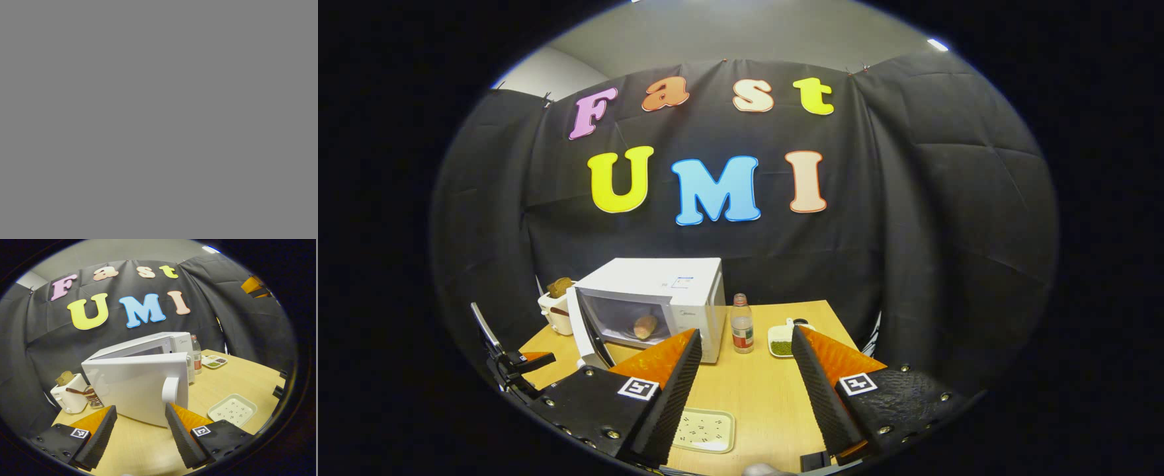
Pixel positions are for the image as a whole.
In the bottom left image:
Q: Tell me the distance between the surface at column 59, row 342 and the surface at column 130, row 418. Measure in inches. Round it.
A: 32 in
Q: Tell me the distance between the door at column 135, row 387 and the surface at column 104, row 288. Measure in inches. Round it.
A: 39 in
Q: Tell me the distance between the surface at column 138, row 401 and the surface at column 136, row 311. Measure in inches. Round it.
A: 33 in
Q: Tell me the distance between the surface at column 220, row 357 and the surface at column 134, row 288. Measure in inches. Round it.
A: 39 in
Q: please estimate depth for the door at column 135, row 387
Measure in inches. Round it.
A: 9 in
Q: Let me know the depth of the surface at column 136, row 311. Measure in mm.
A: 819 mm
